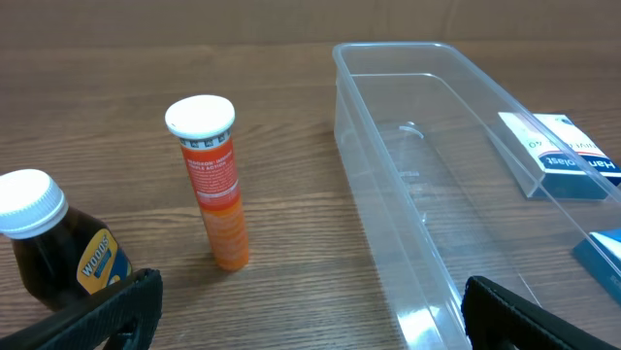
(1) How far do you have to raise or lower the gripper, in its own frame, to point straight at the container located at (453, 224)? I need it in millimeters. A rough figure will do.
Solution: down 93 mm
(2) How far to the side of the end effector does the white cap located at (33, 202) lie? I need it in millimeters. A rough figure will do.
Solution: left 128 mm
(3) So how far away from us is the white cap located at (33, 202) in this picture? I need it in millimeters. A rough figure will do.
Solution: 144 mm
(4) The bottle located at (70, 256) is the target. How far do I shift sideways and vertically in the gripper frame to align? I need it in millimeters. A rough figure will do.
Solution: left 129 mm and down 40 mm
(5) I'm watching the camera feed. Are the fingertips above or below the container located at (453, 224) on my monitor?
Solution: below
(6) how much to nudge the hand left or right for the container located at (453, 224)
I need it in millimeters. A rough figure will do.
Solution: right 129 mm
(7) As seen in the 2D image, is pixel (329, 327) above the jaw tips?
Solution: no
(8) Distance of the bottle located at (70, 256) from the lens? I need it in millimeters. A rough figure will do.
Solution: 167 mm
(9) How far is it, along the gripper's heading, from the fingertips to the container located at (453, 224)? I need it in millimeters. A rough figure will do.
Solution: 168 mm
